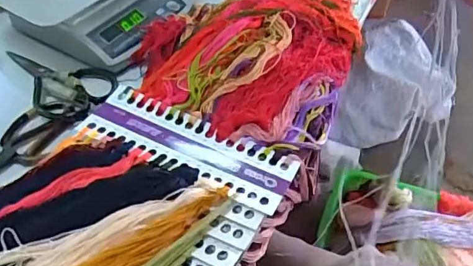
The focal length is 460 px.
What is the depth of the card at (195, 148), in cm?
52.1
